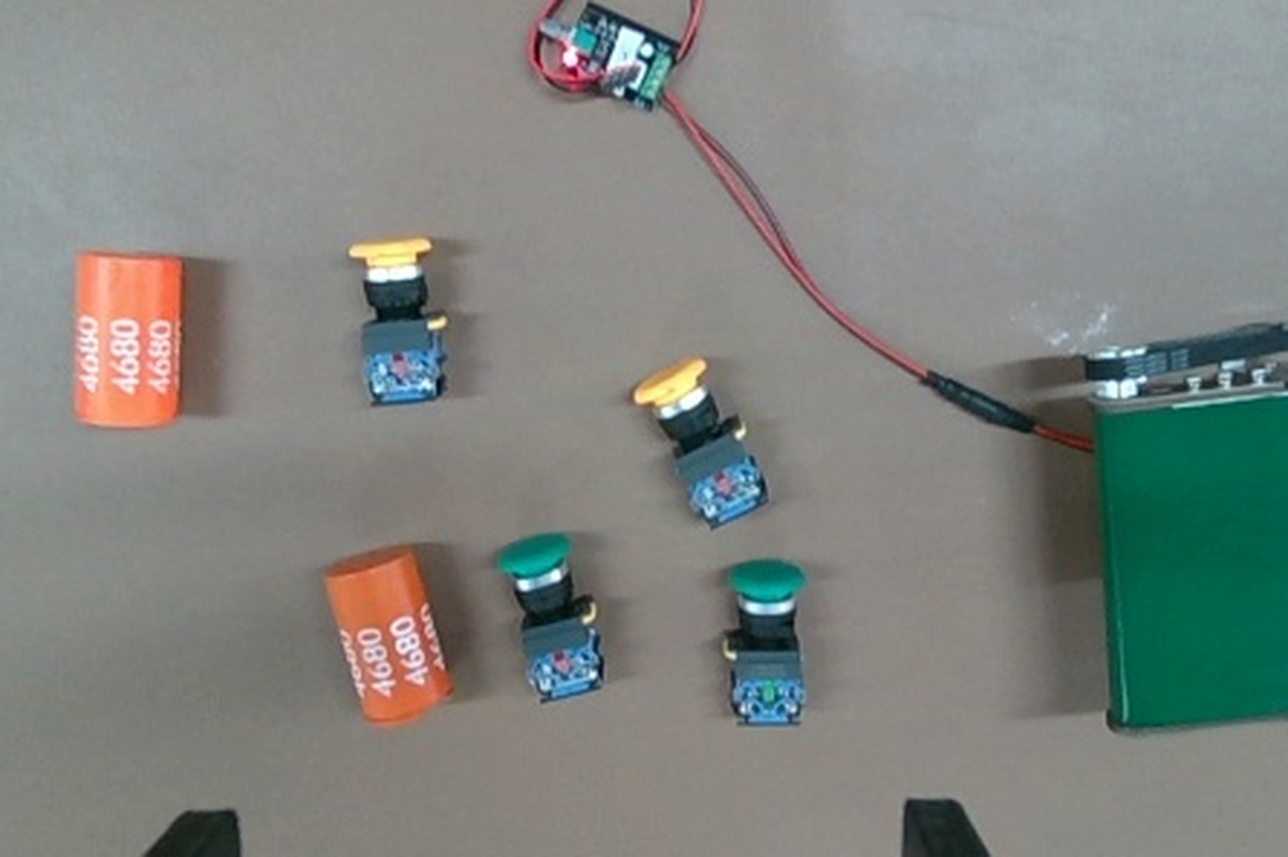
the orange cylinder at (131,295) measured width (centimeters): 4.7
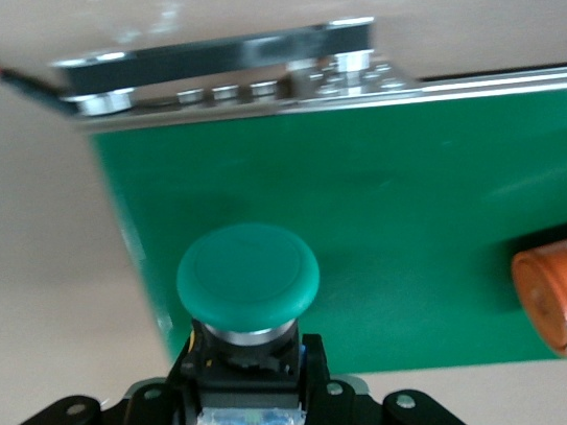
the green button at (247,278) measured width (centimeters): 4.4
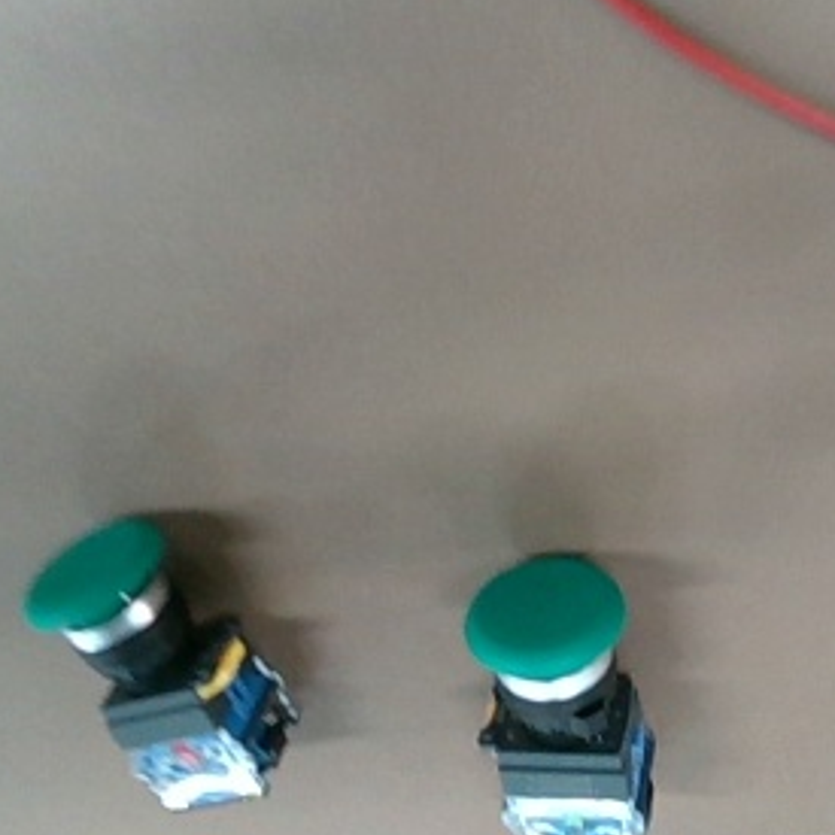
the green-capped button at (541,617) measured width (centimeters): 3.7
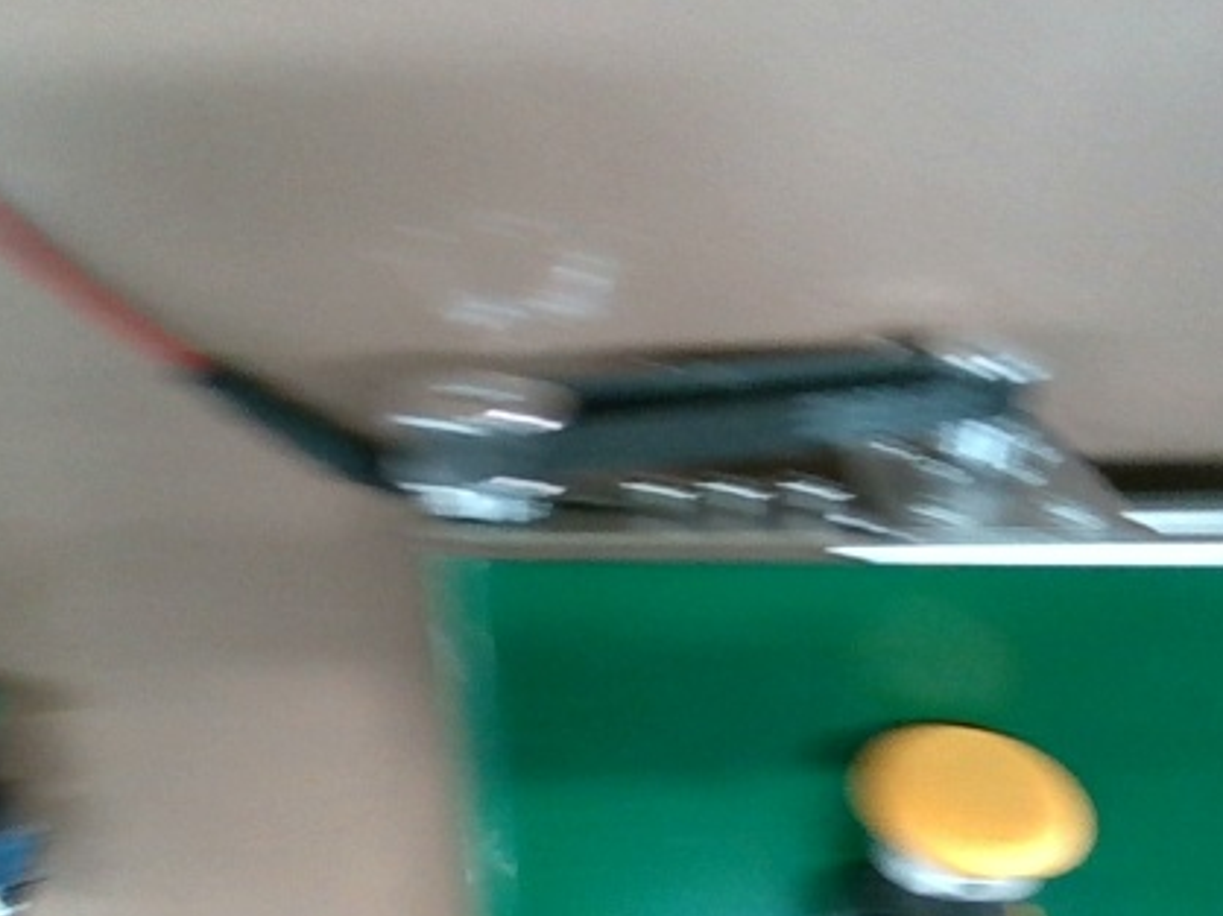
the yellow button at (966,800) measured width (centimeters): 2.9
